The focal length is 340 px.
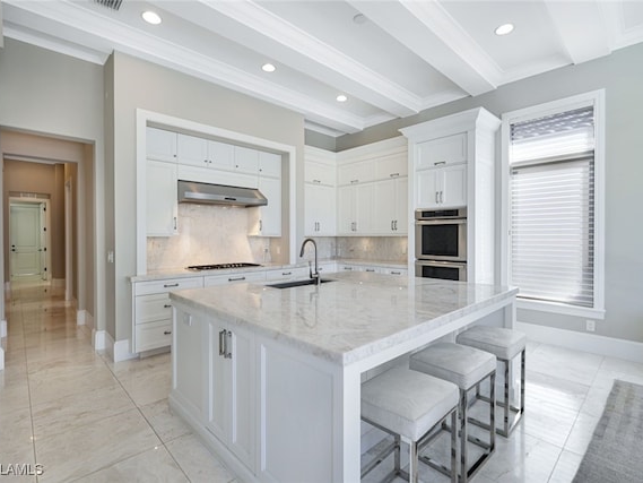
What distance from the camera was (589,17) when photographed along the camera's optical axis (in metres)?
2.86

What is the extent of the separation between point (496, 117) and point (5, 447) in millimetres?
5426

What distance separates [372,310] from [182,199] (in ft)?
9.80

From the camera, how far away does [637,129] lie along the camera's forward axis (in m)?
3.32

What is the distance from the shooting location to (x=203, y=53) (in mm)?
3812

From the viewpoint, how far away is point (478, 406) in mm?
2534

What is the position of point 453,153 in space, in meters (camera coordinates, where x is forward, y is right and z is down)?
(4.16, 1.63, -1.09)

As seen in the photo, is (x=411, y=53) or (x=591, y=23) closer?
(x=591, y=23)

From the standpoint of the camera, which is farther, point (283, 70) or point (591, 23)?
point (283, 70)

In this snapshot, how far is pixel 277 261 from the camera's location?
17.1 feet

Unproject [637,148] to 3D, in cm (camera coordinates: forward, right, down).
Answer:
(332, 315, -92)

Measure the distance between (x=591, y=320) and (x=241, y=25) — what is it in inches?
181

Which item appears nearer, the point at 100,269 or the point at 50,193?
the point at 100,269

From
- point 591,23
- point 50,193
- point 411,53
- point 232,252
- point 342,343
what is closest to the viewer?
point 342,343

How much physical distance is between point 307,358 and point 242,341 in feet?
1.64

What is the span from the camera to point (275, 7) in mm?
2968

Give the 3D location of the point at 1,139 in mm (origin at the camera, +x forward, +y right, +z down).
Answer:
(3707, -3441, -1095)

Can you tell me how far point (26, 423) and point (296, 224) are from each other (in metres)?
3.51

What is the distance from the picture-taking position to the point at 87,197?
14.3 ft

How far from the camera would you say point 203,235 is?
181 inches

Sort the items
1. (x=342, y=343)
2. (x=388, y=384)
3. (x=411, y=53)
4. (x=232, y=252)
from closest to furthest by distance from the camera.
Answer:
(x=342, y=343) < (x=388, y=384) < (x=411, y=53) < (x=232, y=252)

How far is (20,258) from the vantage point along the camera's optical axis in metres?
10.2

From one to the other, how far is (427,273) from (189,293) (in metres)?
3.16
